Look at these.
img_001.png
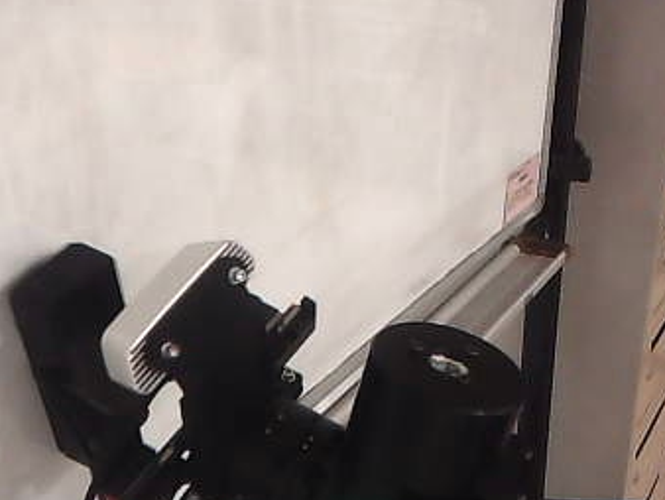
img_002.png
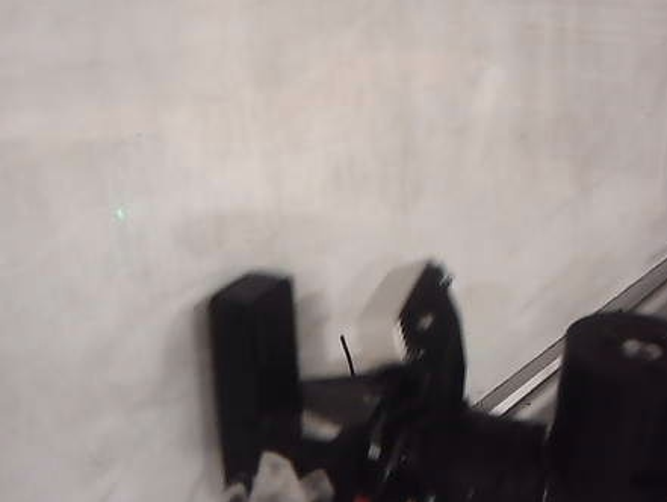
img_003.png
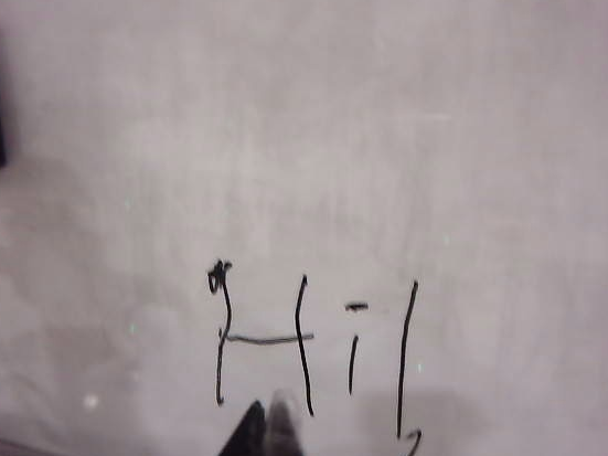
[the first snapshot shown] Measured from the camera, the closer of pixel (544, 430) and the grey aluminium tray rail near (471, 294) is the grey aluminium tray rail near (471, 294).
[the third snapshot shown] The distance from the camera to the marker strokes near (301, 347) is 383 millimeters.
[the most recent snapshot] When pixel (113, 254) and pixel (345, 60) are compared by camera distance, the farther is pixel (113, 254).
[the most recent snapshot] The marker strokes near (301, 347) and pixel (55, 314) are 219 millimeters apart.
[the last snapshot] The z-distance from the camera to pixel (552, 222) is 320 millimeters.
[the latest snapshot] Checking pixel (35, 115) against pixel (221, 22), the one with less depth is pixel (221, 22).
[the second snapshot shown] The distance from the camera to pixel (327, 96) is 387 millimeters.
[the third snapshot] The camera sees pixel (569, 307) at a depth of 327 millimeters.
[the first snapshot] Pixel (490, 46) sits 842 millimeters from the camera.
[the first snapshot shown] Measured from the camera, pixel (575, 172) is 1073 millimeters away.
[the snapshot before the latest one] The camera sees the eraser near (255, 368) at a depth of 362 millimeters.
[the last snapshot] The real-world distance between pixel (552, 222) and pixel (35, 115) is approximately 392 millimeters.
